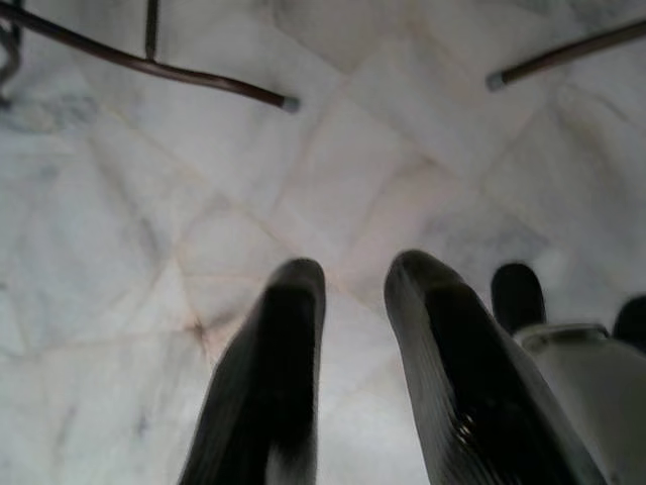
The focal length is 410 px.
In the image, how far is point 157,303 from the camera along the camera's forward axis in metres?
0.787

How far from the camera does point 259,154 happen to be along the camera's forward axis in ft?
2.437

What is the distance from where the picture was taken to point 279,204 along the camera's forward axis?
0.727 metres

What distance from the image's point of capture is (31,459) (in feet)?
2.797

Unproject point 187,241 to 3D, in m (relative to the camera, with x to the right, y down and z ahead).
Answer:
(-0.256, -0.001, 0.775)

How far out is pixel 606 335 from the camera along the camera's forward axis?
0.314 metres

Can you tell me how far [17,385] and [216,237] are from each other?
0.544m

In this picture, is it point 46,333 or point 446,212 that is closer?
point 446,212

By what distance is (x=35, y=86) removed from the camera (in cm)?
87.3

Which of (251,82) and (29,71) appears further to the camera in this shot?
(29,71)

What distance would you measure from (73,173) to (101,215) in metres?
0.113

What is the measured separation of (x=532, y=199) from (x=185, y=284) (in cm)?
60.5

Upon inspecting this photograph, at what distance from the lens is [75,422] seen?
32.67 inches

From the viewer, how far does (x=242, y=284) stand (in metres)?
0.739

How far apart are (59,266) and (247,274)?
0.421m

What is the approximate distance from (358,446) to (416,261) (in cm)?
67.4

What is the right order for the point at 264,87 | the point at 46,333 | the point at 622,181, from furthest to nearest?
the point at 46,333 > the point at 264,87 > the point at 622,181

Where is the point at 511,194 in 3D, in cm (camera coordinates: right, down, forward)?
(28.3, -7.3, 63.8)

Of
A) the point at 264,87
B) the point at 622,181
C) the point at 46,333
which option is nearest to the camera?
the point at 622,181

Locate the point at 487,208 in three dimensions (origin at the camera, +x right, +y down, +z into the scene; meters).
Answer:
(0.248, -0.052, 0.645)

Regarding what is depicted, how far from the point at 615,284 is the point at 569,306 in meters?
0.069

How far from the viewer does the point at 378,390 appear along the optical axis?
675mm

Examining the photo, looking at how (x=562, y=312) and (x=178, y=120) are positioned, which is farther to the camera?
(x=178, y=120)
